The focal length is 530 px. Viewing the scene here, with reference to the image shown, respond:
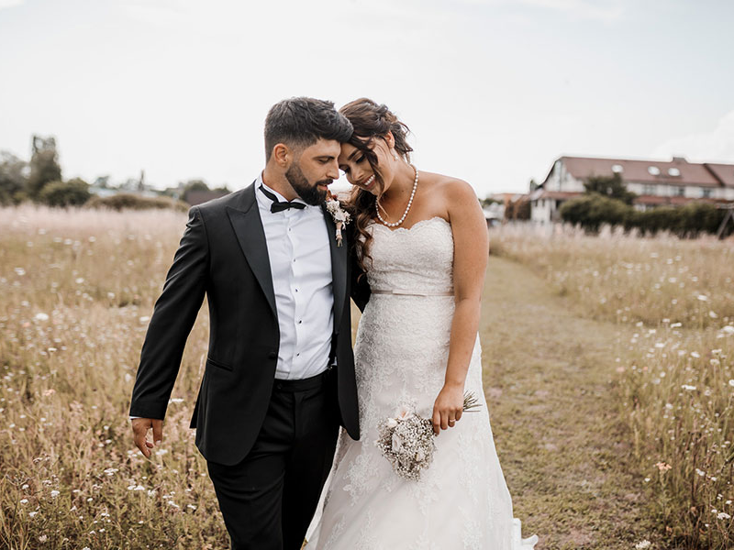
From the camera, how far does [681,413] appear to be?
4436 millimetres

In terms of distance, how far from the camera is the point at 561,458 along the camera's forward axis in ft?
15.0

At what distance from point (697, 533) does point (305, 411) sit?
2639 mm

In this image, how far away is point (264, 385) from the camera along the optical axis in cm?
216

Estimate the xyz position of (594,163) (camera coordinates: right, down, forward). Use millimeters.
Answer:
(19855, -9706, 45493)

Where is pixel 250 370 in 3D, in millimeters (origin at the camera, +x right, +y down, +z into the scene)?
(-470, 389, 2153)

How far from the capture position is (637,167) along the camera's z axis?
4609 cm

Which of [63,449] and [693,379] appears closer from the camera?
[63,449]

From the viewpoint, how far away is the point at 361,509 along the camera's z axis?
264cm

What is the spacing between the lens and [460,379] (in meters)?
2.45

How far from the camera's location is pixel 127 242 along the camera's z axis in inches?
409

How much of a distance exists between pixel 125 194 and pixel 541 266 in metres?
19.9

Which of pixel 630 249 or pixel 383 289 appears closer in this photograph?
pixel 383 289

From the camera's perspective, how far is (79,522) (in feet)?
9.84

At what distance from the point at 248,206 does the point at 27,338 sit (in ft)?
14.8

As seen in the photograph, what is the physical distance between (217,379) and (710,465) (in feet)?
11.2

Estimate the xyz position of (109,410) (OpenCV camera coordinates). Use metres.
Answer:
(-2.03, 1.07, 4.22)

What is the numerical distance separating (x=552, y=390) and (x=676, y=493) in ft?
8.19

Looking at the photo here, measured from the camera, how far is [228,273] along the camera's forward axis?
7.00 feet

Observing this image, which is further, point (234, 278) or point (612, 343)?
point (612, 343)

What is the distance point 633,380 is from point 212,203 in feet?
16.6

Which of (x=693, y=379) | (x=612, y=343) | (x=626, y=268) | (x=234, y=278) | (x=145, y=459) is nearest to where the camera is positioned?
(x=234, y=278)

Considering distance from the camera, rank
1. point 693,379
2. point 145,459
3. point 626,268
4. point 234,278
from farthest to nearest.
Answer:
point 626,268
point 693,379
point 145,459
point 234,278
